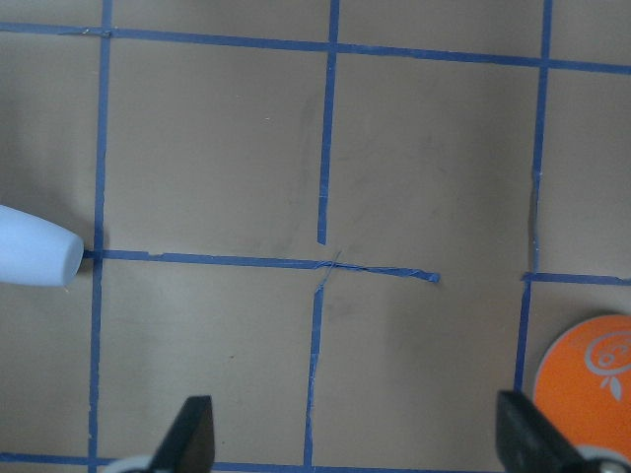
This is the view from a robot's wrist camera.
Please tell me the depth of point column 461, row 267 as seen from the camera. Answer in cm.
51.7 cm

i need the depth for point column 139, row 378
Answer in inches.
20.1 in

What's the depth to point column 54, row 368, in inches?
20.0 in

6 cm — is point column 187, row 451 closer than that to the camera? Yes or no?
no

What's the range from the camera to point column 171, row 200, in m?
0.499 m

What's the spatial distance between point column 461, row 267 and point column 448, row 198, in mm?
79 mm

